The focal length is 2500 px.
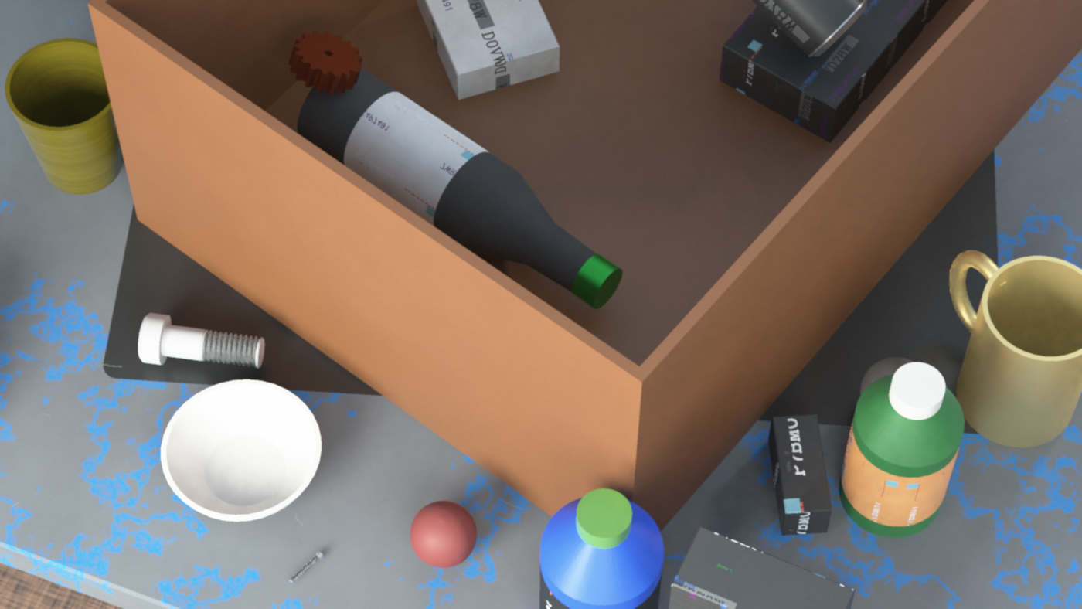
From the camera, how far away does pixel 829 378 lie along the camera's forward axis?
1558 mm

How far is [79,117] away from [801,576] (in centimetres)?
61.3

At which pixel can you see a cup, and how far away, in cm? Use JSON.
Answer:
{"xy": [66, 100], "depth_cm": 162.7}

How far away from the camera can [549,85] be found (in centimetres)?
167.5

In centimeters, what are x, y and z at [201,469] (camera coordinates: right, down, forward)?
(-20.6, 10.0, 151.5)

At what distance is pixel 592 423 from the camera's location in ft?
4.51

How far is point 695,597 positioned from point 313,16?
0.54m

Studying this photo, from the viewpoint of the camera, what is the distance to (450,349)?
4.702ft

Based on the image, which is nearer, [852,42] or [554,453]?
[554,453]

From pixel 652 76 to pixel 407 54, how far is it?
0.544ft

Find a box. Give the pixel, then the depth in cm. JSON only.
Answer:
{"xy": [799, 474], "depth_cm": 148.8}

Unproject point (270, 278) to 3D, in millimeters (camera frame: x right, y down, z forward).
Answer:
(-167, -16, 1538)

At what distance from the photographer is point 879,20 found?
65.23 inches

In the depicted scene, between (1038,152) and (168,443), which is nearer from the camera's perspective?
(168,443)

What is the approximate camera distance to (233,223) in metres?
1.52

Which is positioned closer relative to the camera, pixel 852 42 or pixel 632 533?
pixel 632 533

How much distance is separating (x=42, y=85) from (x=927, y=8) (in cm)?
58.8

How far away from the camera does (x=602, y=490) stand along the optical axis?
1355mm

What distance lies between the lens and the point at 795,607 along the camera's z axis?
1294mm
